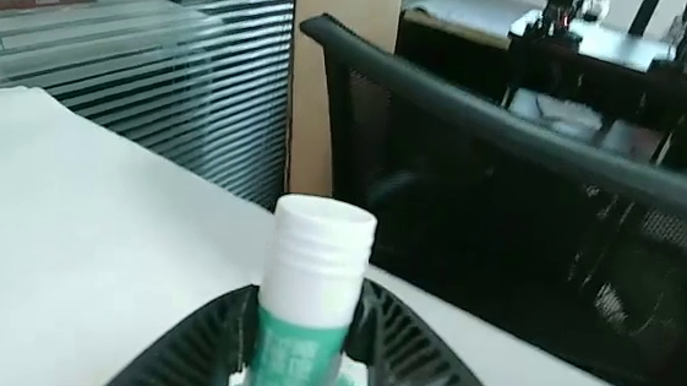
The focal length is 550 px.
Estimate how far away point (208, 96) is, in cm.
100.9
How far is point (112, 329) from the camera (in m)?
0.387
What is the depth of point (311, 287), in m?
0.122
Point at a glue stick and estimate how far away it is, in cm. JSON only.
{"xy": [319, 255], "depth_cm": 12.0}
